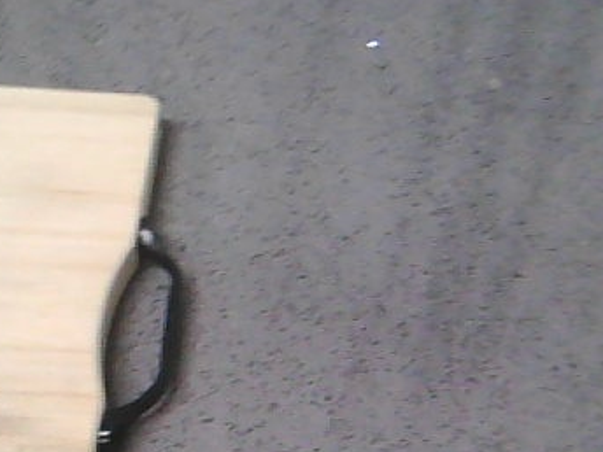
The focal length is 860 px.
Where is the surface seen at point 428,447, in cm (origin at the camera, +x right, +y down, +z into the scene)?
(4.8, 8.4, 32.2)

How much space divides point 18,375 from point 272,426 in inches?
3.78

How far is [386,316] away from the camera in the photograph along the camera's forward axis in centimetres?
36.5

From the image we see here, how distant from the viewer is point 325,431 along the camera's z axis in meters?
0.32

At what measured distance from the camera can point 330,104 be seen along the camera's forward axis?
1.530ft

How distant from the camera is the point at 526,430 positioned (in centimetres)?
33.0

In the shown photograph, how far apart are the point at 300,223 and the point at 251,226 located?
2.3cm

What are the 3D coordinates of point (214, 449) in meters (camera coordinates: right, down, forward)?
(-0.032, 0.083, 0.315)

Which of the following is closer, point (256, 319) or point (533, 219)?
point (256, 319)

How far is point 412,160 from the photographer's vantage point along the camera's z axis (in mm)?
438

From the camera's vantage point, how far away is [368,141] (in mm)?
447

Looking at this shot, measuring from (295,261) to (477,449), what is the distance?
11.5 cm

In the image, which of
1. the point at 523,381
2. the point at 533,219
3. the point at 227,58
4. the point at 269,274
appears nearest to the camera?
the point at 523,381

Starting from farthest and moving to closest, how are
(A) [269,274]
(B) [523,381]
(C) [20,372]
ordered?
(A) [269,274], (B) [523,381], (C) [20,372]

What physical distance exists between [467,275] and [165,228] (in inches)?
5.45

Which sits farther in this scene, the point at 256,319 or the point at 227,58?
the point at 227,58

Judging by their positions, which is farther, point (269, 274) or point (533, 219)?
point (533, 219)

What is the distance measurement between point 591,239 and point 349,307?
0.408 feet

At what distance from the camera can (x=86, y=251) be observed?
357mm

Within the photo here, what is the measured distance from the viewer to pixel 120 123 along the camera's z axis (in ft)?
1.37

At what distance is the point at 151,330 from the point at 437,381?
4.67 inches

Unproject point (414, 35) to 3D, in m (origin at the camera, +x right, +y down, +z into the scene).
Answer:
(0.067, -0.112, 0.518)

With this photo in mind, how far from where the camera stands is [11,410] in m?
0.30
